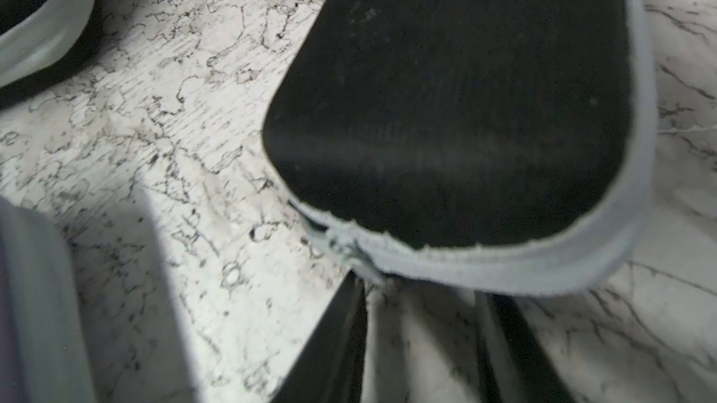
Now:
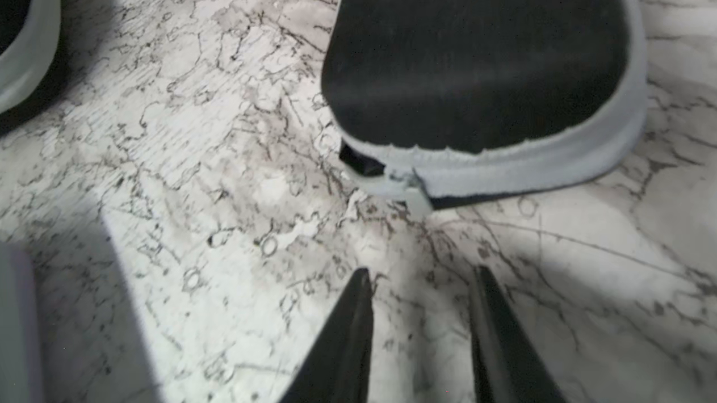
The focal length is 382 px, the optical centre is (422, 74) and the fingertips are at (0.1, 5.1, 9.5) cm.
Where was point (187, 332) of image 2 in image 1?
[226, 334]
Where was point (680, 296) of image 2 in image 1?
out of view
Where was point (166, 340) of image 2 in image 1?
[202, 340]
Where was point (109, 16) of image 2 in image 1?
out of view
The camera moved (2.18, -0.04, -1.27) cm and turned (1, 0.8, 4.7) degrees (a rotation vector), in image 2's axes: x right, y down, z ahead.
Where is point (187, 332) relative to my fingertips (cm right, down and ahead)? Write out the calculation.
In image 1: (226, 334)
Lens distortion: small
With the camera's turn undone = (226, 334) rotated by (-1, -0.8, -4.7) degrees = (239, 362)
Disparity in x = 239 - 187 = 52 px
Pixels from centre = 239 - 422 = -183 px
Depth = (focal length × move right - pixels from centre × move ahead) / disparity = (382 × 2.18 - (-183) × (-1.27)) / 52 = (832.76 - 232.41) / 52 = 600.35 / 52 = 11.5 cm
Right of the camera ≈ -7.0 cm
Down from the camera ≈ 7.3 cm
Offset = (right, down, depth) - fingertips = (-7.0, 7.3, 11.5) - (0.1, 5.1, 9.5) = (-7.1, 2.2, 2.0) cm
Would the fingertips close on that exact spot? no
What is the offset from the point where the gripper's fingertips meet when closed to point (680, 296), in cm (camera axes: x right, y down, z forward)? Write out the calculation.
In image 1: out of view, so can't triangulate
Estimated depth ≈ 9.8 cm
Right of the camera ≈ 6.7 cm
Down from the camera ≈ 5.3 cm
Offset = (right, down, depth) - fingertips = (6.7, 5.3, 9.8) - (0.1, 5.1, 9.5) = (6.6, 0.2, 0.3) cm
Would the fingertips close on that exact spot? no
